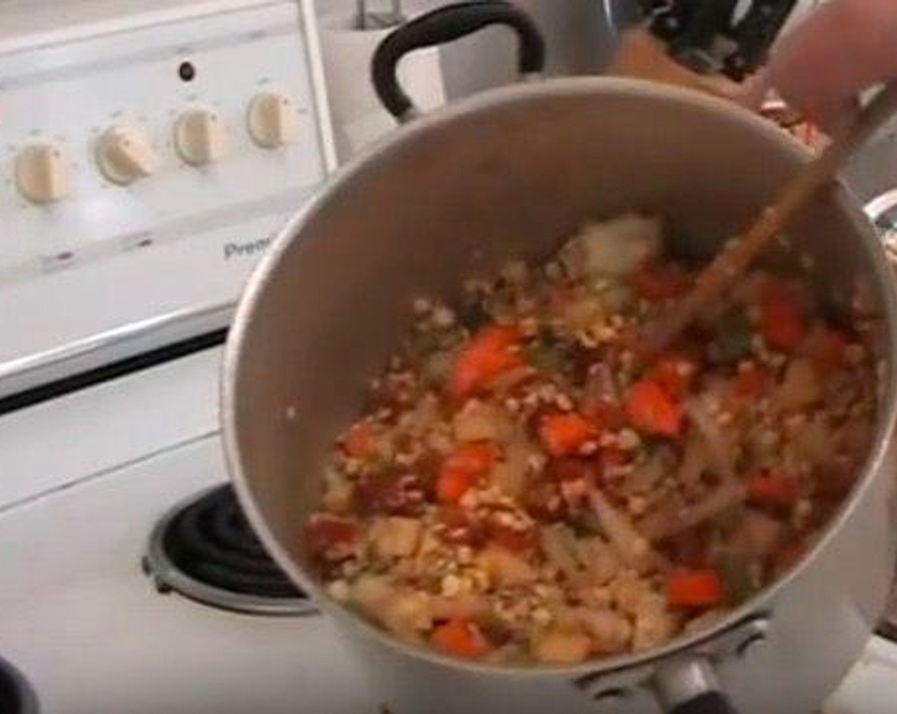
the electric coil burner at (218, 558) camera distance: 1.55 m
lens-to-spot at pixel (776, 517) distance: 1.30 m
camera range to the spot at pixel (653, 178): 1.41 m
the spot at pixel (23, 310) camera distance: 1.59 m
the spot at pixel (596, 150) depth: 1.40 m
